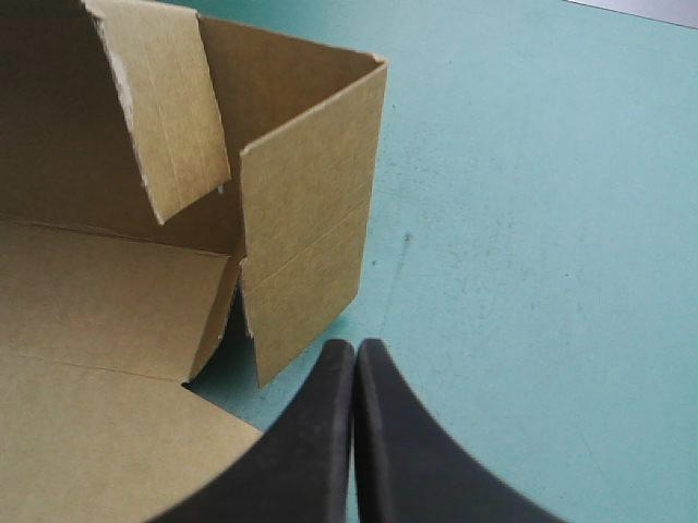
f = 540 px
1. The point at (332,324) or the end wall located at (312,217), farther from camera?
The point at (332,324) lies farther out.
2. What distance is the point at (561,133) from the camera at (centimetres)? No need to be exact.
Around 52 centimetres.
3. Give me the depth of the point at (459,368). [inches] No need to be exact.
About 16 inches.
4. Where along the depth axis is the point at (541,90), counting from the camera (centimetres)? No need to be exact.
Looks like 54 centimetres.
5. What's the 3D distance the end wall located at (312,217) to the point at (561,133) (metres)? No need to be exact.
Straight line: 0.34 metres.
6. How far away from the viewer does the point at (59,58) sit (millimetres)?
About 272 millimetres from the camera.
